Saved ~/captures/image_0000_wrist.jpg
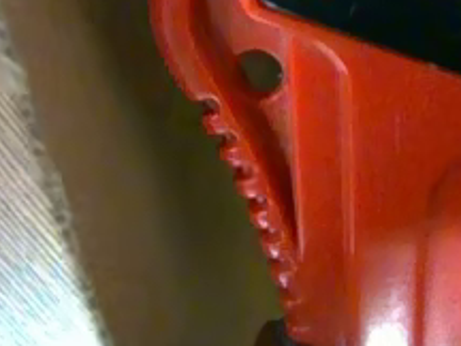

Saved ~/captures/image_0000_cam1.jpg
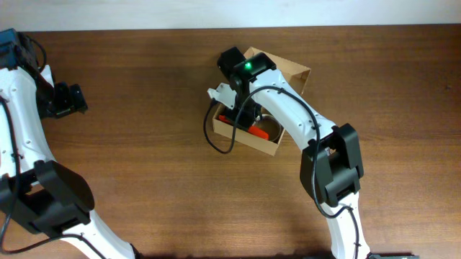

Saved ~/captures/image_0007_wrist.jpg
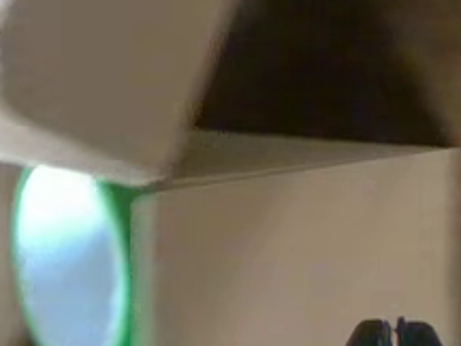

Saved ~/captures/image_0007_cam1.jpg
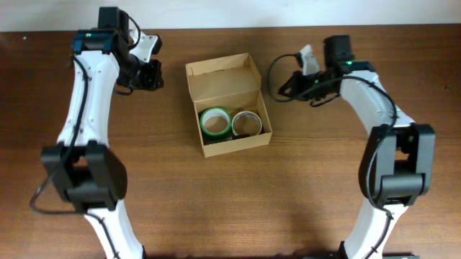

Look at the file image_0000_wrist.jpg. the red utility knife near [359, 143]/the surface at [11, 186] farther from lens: The surface at [11, 186]
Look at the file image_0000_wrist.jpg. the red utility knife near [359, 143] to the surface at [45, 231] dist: 152 millimeters
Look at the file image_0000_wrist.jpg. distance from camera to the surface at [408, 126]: 65 millimeters
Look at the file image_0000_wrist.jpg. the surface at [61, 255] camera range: 208 millimeters
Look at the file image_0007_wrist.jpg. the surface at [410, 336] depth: 83 millimeters
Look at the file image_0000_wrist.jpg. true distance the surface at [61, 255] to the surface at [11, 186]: 23 millimeters
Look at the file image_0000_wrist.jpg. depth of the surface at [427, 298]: 71 millimeters
